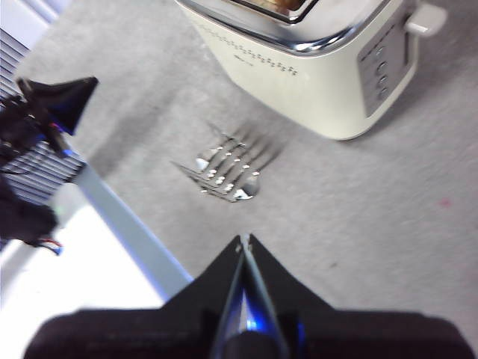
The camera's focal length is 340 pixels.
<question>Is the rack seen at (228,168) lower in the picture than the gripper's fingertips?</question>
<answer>No</answer>
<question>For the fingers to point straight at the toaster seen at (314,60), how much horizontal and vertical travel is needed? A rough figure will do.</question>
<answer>Right: 6 cm; up: 6 cm</answer>
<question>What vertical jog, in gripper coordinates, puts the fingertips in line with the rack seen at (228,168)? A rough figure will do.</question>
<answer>Down: 9 cm</answer>
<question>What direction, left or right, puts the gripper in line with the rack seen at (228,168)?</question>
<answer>Left</answer>
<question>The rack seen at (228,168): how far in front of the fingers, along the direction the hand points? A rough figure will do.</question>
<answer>35 cm</answer>
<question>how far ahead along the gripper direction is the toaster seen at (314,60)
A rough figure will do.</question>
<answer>19 cm</answer>
